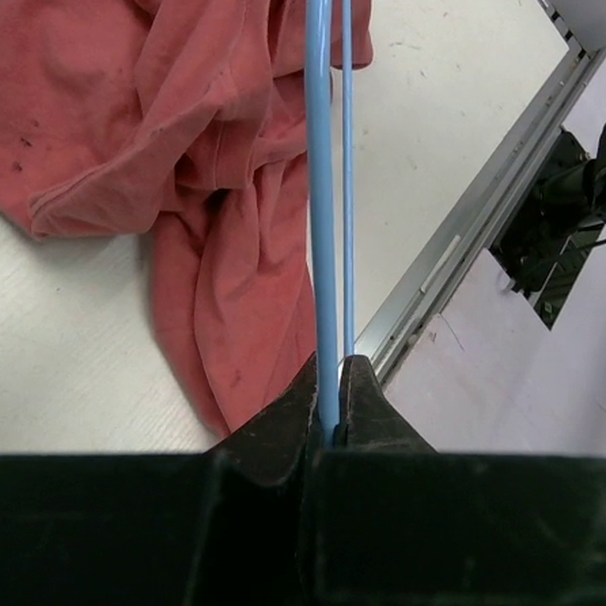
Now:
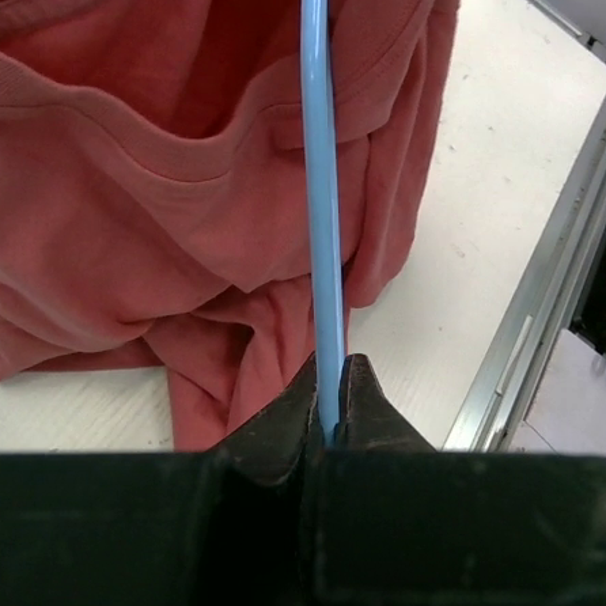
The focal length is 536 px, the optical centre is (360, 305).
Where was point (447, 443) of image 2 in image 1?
[372, 321]
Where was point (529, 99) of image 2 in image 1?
[494, 50]
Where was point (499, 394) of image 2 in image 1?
[422, 292]
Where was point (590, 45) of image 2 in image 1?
[553, 18]
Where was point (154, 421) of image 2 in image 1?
[133, 241]
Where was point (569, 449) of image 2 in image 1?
[470, 344]
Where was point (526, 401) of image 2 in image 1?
[444, 300]
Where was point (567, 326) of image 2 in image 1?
[487, 248]
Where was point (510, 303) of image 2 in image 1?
[446, 218]
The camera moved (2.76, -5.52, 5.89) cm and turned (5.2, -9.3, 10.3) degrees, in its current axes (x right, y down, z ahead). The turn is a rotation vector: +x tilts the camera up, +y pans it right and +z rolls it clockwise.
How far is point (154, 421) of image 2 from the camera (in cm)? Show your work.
In image 1: (133, 241)
Lens distortion: small
Corrected for the turn = (133, 241) rotated by (-5.2, 9.3, -10.3) degrees = (227, 324)
Shift in y = 324 - 421 = -97 px
Pixels from centre = 324 - 305 = 19 px
Depth = (focal length * move down - pixels from centre * move ahead) / shift = (536 * (-5.52) - 19 * 5.89) / (-97) = (-2958.72 - 111.91) / (-97) = -3070.63 / (-97) = 31.7 cm
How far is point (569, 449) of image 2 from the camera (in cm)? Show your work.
In image 1: (470, 344)
Lens distortion: small
Corrected for the turn = (470, 344) rotated by (-5.2, 9.3, -10.3) degrees = (576, 367)
Shift in y = 367 - 449 = -82 px
Pixels from centre = 367 - 305 = 62 px
Depth = (focal length * move down - pixels from centre * move ahead) / shift = (536 * (-5.52) - 62 * 5.89) / (-82) = (-2958.72 - 365.18) / (-82) = -3323.9 / (-82) = 40.5 cm
